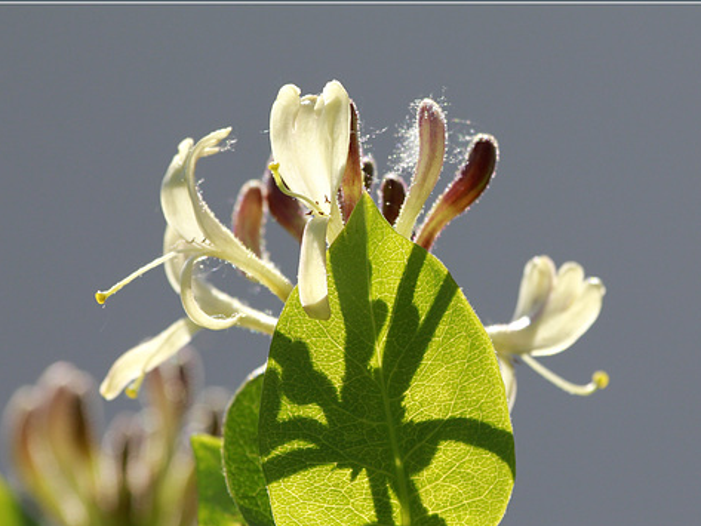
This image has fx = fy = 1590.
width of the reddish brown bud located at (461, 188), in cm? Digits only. 0.4
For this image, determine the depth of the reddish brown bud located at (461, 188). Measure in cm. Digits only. 20.0
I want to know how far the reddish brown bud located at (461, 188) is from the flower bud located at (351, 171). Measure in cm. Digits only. 2.2
